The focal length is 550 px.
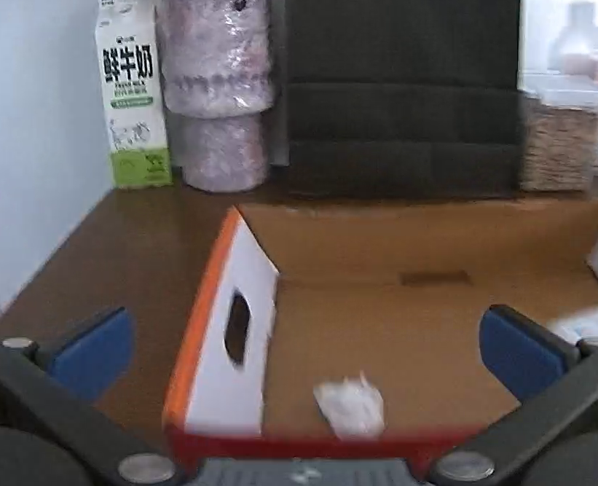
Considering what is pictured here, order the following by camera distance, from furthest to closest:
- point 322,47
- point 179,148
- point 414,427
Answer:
point 179,148, point 322,47, point 414,427

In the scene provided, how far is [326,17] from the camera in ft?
1.759

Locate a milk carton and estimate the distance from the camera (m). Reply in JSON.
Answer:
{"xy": [132, 93], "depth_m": 0.604}

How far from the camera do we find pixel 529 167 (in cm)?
59.0

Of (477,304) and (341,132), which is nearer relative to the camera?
(477,304)

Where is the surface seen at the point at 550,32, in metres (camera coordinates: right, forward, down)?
(0.327, 0.611, -0.264)

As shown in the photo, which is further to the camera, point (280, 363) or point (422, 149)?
point (422, 149)

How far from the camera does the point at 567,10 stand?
0.593 meters

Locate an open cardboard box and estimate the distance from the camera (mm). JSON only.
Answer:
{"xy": [430, 257], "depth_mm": 446}

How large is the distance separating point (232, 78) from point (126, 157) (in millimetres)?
176

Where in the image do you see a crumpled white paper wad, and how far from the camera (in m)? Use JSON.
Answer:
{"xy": [350, 406], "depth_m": 0.315}

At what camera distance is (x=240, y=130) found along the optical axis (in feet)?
2.002

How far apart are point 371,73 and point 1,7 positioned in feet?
1.804

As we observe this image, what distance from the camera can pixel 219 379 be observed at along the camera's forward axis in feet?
0.967

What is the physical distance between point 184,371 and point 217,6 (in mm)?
404

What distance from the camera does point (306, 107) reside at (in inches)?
22.84

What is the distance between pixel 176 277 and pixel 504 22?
0.417 meters

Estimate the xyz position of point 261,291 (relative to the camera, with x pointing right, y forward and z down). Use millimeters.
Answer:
(-29, 411, 37)

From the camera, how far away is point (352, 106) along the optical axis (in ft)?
1.885

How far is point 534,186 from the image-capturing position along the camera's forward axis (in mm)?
602

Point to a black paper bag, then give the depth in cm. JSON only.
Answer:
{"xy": [405, 46], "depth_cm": 54.0}
